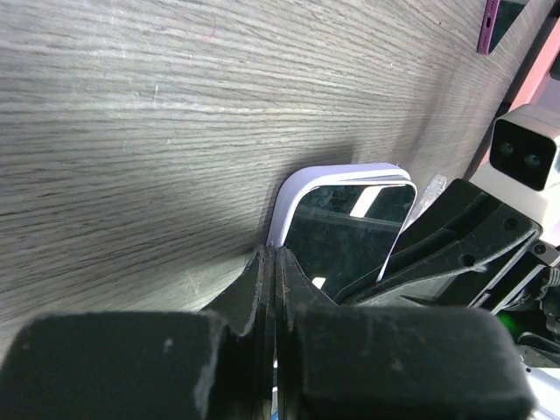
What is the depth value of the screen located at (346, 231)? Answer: Roughly 0.159 metres.
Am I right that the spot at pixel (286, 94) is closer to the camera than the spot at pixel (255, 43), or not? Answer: No.
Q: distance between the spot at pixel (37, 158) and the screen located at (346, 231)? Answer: About 0.122 metres.
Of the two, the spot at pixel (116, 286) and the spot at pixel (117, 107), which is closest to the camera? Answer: The closer one is the spot at pixel (117, 107).
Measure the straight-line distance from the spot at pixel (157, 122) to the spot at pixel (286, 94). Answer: Around 0.050 metres.
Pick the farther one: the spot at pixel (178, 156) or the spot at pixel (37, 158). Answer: I'd go with the spot at pixel (178, 156).
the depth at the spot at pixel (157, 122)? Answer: Roughly 0.085 metres.
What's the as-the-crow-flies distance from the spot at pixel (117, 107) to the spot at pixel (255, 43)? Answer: The distance is about 0.044 metres.
